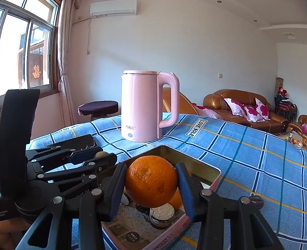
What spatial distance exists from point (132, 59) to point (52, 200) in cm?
234.2

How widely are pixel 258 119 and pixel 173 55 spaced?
193.2 cm

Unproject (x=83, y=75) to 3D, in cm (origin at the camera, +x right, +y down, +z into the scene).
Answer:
(-119.1, -85.2, 198.4)

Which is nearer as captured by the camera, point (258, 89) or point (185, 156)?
point (185, 156)

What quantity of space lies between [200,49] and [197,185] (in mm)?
2728

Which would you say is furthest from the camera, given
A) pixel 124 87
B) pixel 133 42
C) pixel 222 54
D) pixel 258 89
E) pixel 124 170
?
pixel 258 89

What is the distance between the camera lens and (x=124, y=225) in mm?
153

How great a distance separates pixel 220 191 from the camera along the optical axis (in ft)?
0.701

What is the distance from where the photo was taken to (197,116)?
48.1 centimetres

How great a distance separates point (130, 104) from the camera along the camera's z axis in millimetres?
397

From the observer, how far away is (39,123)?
1291 mm

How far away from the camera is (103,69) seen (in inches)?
79.96

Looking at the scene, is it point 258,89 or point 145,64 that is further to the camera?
point 258,89

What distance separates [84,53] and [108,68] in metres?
0.527

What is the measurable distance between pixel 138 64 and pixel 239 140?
83.92 inches

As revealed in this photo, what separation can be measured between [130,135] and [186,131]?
183 mm

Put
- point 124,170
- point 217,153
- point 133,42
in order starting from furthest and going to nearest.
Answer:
point 133,42
point 217,153
point 124,170

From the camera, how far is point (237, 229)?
0.145 feet

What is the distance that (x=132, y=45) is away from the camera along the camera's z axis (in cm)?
199.1

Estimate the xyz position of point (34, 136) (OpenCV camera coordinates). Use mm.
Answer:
(-1475, 127, 1187)

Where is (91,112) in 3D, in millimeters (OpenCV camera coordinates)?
(-812, -174, 1662)

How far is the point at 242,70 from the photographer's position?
2.460 metres

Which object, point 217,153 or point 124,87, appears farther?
point 124,87
